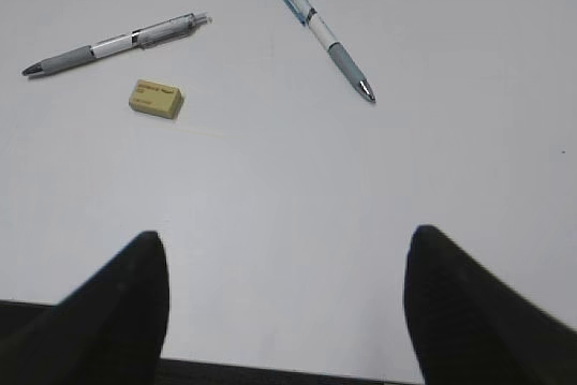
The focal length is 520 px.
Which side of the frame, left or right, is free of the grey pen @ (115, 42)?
right
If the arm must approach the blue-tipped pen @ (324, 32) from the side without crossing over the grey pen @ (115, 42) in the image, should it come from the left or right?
right
